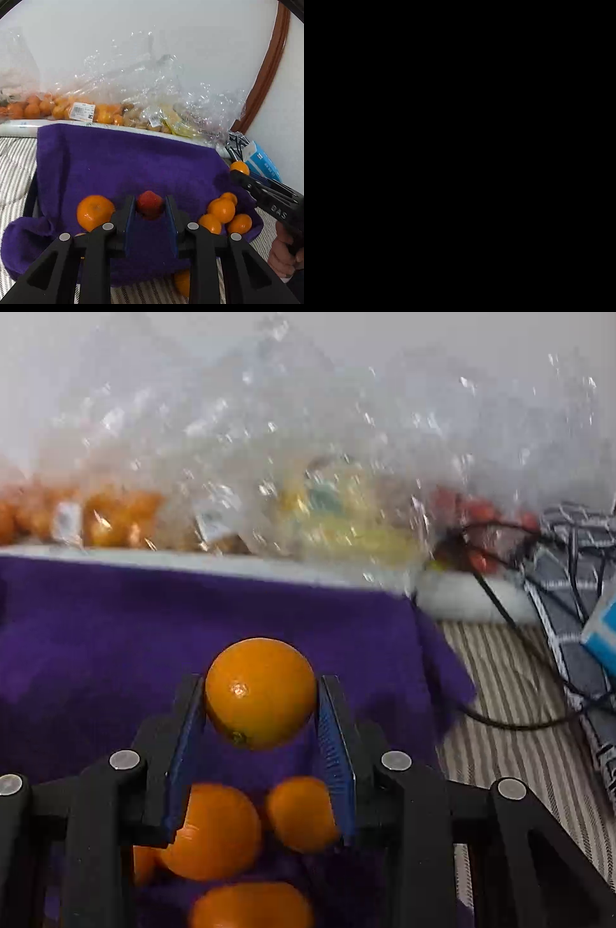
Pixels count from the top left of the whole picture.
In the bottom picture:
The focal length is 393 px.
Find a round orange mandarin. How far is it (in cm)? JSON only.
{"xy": [261, 701], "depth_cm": 10.3}
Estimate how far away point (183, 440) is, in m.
0.33
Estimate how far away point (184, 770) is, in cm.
8.3
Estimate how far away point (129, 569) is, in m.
0.26
